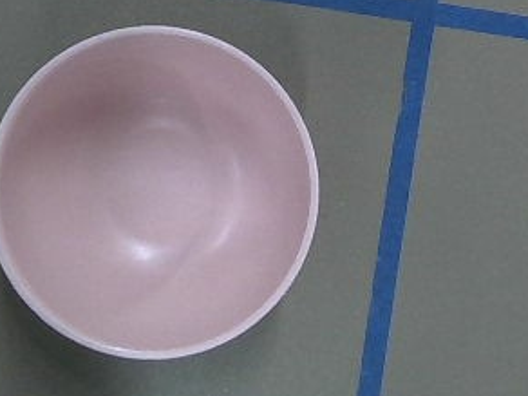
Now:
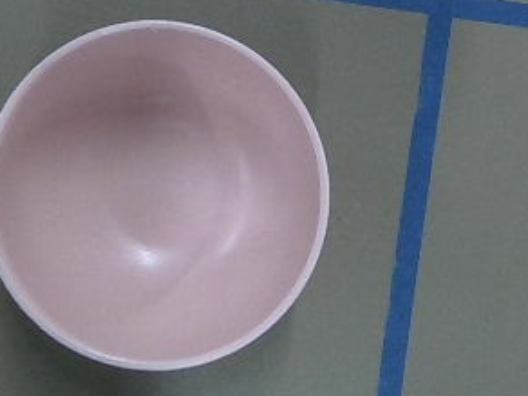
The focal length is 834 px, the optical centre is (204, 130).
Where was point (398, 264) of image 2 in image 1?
[381, 260]
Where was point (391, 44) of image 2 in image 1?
[376, 50]
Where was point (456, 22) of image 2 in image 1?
[438, 30]
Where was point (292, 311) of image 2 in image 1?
[279, 305]
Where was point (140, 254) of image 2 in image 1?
[135, 249]
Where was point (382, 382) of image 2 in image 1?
[364, 372]
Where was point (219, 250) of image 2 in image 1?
[211, 246]
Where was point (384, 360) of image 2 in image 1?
[366, 352]
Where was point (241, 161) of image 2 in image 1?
[232, 161]
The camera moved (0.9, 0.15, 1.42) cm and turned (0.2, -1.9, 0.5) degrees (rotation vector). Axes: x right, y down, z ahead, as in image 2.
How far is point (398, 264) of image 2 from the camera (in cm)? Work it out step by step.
Same point in image 1: (381, 260)
Lens distortion: small
Without the rotation = (381, 260) rotated by (-0.2, 1.9, -0.5) degrees = (411, 262)
Disparity in x = 411 - 398 = 13 px
Pixels from centre = 411 - 204 = 207 px
Depth = (focal length × move right - pixels from centre × move ahead) / disparity = (834 × 0.9 - 207 × 1.42) / 13 = (750.6 - 293.94) / 13 = 456.66 / 13 = 35.1 cm
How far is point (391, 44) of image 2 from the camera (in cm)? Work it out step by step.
Same point in image 1: (376, 50)
Lens distortion: small
Without the rotation = (376, 50) rotated by (-0.2, 1.9, -0.5) degrees = (404, 51)
Disparity in x = 404 - 391 = 13 px
Pixels from centre = 404 - 204 = 200 px
Depth = (focal length × move right - pixels from centre × move ahead) / disparity = (834 × 0.9 - 200 × 1.42) / 13 = (750.6 - 284) / 13 = 466.6 / 13 = 35.9 cm
